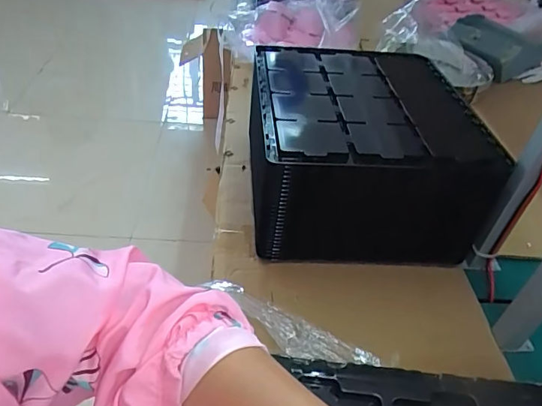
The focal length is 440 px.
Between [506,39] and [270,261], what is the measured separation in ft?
3.691

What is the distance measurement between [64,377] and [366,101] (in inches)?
24.55

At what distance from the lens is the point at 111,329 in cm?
23.1

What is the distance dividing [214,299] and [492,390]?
259mm

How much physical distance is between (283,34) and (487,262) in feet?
3.242

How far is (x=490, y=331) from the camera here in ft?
2.188

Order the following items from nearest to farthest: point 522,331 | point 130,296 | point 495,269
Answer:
point 130,296
point 522,331
point 495,269

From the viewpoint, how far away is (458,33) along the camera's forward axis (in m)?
1.328

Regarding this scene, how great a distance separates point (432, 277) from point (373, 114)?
0.894ft

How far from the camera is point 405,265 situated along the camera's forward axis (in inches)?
28.47

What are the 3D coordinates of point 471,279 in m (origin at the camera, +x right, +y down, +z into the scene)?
(0.328, 0.125, 0.746)

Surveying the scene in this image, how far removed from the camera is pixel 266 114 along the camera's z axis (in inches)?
26.57

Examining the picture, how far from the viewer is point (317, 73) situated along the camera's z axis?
800 millimetres

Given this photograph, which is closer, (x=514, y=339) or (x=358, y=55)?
(x=514, y=339)

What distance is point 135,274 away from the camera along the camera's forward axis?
0.850 ft

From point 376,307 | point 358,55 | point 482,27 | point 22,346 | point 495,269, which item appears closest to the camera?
point 22,346

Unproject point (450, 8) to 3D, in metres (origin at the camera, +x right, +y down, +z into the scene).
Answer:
(0.682, -0.739, 1.676)

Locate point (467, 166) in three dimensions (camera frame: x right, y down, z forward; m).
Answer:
(0.267, -0.050, 0.614)

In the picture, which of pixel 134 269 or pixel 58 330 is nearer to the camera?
pixel 58 330

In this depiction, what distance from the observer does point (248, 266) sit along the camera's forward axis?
0.691m

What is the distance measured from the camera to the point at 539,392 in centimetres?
36.5

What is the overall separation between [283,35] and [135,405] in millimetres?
1367

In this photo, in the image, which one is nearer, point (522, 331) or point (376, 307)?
point (522, 331)
